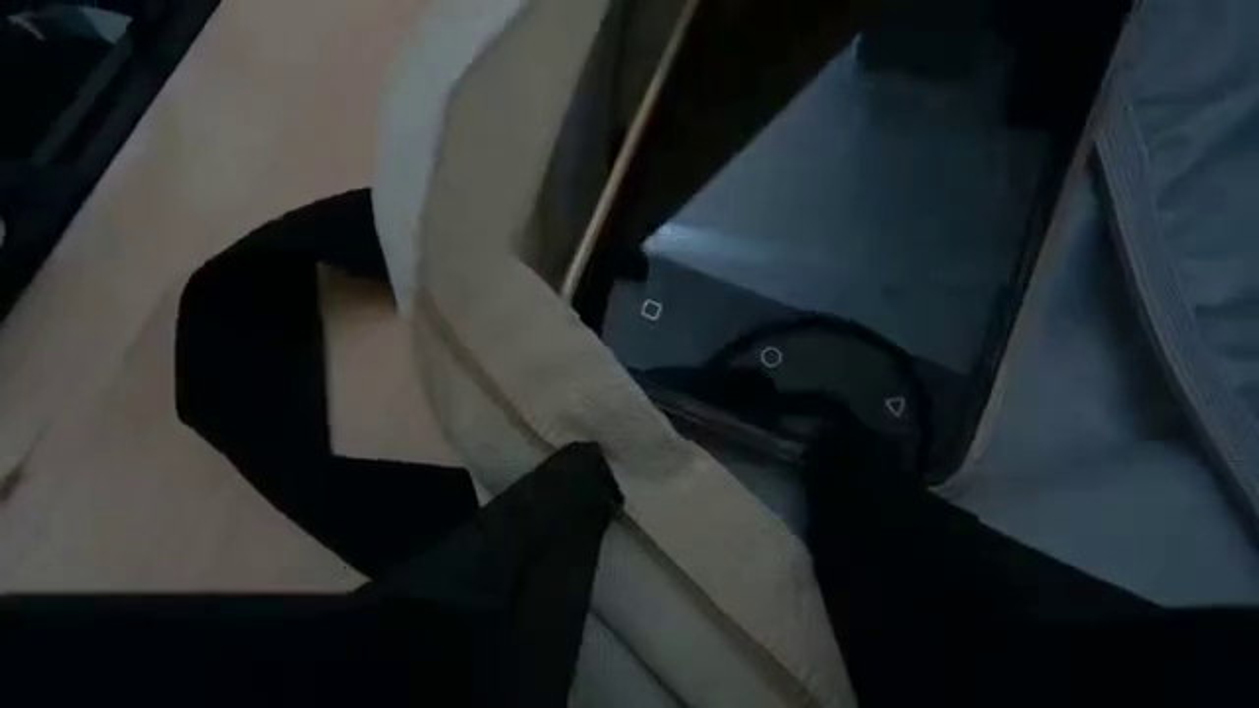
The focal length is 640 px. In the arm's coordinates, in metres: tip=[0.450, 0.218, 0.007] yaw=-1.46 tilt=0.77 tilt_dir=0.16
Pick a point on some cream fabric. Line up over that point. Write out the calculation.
Cream fabric: at (705, 600)
Going straight down, the gripper lands at: (693, 465)
Gap right in the picture ≈ 0.001 m
Gap up in the picture ≈ -0.021 m
Picture right, in the arm's axes = (cos(yaw), sin(yaw)) = (cos(-1.46), sin(-1.46)) = (0.111, -0.994)
Picture up, in the arm's axes = (-sin(yaw), cos(yaw)) = (0.994, 0.111)
Move = gap right × picture right + gap up × picture up = 0.001 × (0.111, -0.994) + (-0.021) × (0.994, 0.111) = (-0.021, -0.003) m
Target = tip + move = (0.450, 0.218) + (-0.021, -0.003) = (0.429, 0.215) m
Distance to move = √((-0.021)² + (-0.003)²) = 0.021 m
Lined up before moving (within 0.02 m)? 0.021 ≥ 0.02, so no
